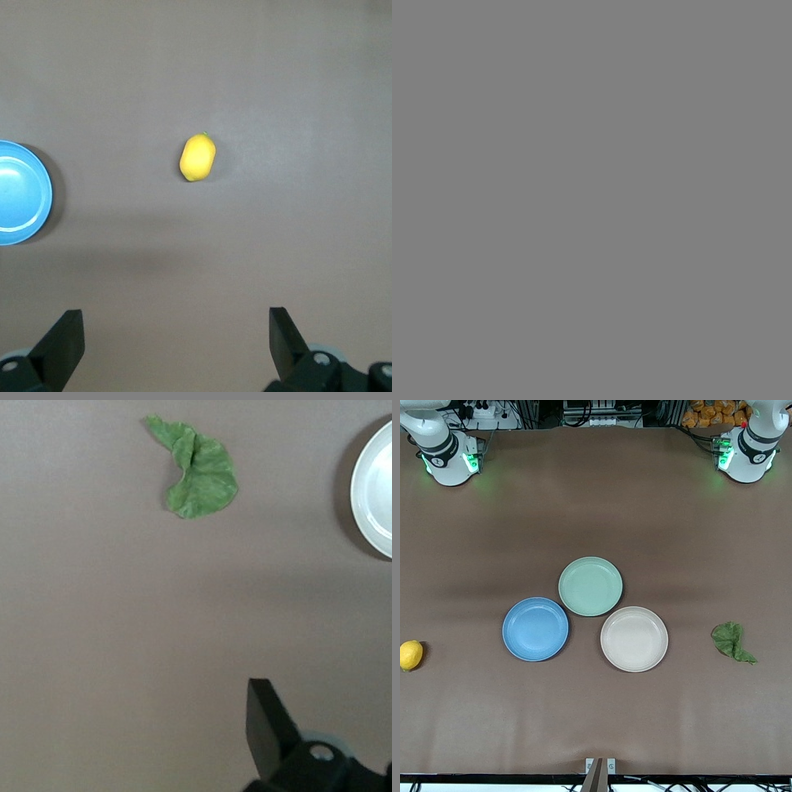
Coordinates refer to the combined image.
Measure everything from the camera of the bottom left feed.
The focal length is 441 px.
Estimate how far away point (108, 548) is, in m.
0.588
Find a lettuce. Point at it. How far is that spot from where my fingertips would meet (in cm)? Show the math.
Where the fingertips would meet: at (118, 699), depth ≈ 16.4 cm
Lettuce: at (197, 469), depth ≈ 56.5 cm
Ahead = object depth - fingertip depth = 56.5 - 16.4 = 40.1 cm
Right of the fingertips ≈ 7.6 cm
Down from the fingertips ≈ -14.5 cm
Straight-line distance = sqrt(ahead^2 + right^2 + down^2) = sqrt(40.1^2 + 7.6^2 + (-14.5)^2) = 43.3 cm
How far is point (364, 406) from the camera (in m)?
0.552
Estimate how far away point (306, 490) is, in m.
0.571
